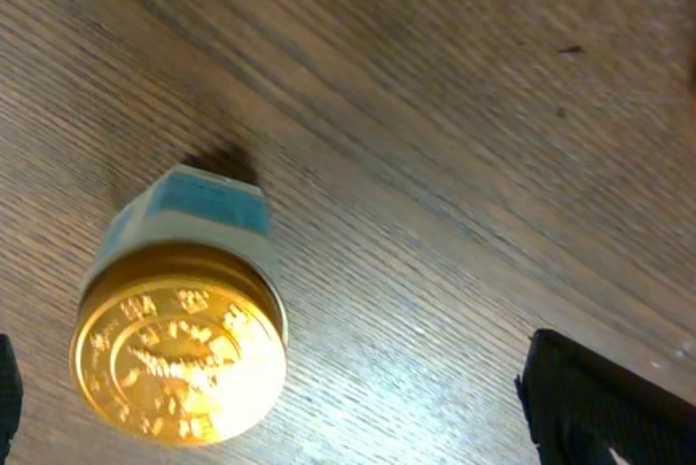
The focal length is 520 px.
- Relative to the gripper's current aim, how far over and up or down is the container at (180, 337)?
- 0.015m left, 0.008m up
